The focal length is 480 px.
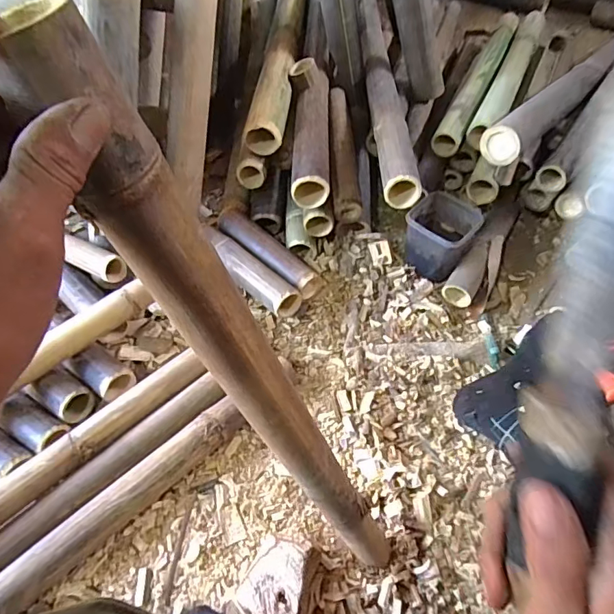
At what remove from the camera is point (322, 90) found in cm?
102.3

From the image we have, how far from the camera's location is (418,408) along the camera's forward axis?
2.461ft

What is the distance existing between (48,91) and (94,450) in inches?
22.78

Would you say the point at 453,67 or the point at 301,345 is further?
the point at 453,67

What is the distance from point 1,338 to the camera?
0.553 ft

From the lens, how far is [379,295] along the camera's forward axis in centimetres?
88.6

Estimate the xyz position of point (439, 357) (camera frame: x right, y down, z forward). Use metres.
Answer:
(0.221, 0.084, 0.794)

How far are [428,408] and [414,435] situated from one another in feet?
0.180

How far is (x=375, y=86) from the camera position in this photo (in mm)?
1028

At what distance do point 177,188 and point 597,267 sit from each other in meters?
0.202

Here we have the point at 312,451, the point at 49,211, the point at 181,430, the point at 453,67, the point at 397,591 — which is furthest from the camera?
the point at 453,67

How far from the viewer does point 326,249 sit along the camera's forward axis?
0.948 meters

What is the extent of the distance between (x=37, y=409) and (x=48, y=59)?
653 millimetres

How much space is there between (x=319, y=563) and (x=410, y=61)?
3.263 feet

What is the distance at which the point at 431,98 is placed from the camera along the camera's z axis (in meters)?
1.092

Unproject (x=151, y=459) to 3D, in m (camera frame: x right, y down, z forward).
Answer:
(-0.215, 0.211, 0.660)

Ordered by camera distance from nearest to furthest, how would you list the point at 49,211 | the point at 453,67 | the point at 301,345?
the point at 49,211 → the point at 301,345 → the point at 453,67

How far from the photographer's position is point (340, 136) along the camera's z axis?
0.979 m

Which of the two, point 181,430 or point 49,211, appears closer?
point 49,211

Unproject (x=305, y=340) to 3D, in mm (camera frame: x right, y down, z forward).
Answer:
(-2, 59, 831)

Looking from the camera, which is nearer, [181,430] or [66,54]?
[66,54]

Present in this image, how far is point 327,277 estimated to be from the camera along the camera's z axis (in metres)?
0.917

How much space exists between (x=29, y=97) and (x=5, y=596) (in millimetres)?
604
